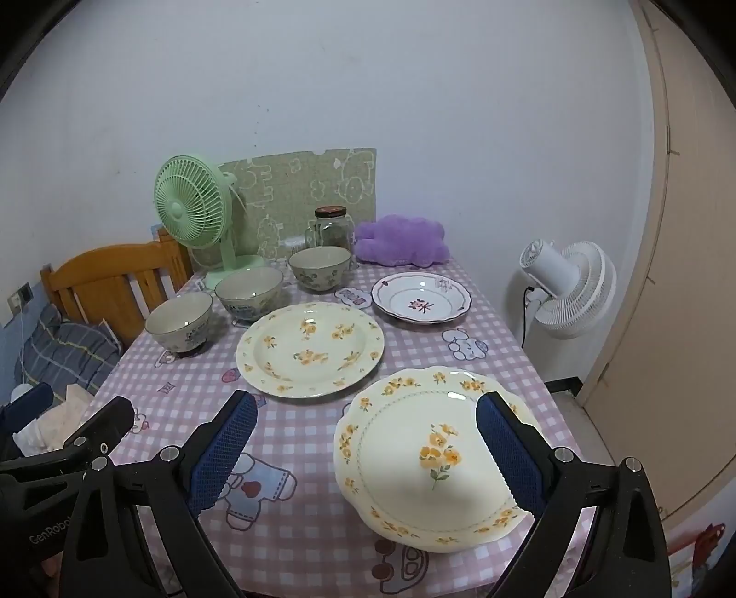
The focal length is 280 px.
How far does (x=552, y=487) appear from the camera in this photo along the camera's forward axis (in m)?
0.054

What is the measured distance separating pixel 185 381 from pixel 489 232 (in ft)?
2.620

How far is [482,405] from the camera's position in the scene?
4.09 inches

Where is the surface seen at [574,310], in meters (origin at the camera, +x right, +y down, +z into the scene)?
(0.508, -0.013, 0.553)

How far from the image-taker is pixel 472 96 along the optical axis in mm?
523

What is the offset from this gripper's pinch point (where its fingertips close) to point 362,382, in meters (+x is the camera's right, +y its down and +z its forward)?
(-0.006, 0.049, 0.231)

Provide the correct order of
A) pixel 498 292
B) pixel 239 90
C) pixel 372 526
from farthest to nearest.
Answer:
pixel 498 292 > pixel 239 90 > pixel 372 526

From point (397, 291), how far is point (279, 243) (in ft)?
1.243

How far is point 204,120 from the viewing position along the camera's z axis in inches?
20.34

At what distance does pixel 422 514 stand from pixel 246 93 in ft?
2.806

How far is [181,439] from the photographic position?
267 mm

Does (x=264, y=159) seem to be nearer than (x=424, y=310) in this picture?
No

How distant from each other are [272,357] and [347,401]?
0.426ft

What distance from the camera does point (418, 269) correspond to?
2.157 ft

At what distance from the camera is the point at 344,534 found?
196 millimetres

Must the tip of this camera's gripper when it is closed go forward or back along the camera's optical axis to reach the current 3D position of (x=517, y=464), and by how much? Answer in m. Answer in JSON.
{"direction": "back", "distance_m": 0.058}

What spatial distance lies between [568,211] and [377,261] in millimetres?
647

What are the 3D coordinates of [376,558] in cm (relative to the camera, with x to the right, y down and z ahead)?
(0.9, 20.6, 17.5)

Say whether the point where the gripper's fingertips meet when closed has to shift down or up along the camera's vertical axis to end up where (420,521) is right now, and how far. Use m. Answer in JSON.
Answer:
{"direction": "down", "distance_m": 0.142}

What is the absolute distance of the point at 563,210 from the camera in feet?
2.247

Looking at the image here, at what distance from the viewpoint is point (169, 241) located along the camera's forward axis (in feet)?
2.127

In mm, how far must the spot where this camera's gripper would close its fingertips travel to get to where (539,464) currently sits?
84

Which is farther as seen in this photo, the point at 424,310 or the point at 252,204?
the point at 252,204

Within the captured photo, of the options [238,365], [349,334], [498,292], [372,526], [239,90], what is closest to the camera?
[372,526]

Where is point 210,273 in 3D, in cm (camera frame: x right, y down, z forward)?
(-38.7, -10.4, 62.8)

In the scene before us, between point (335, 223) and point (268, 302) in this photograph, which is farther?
point (335, 223)

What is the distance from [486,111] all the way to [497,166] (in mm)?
159
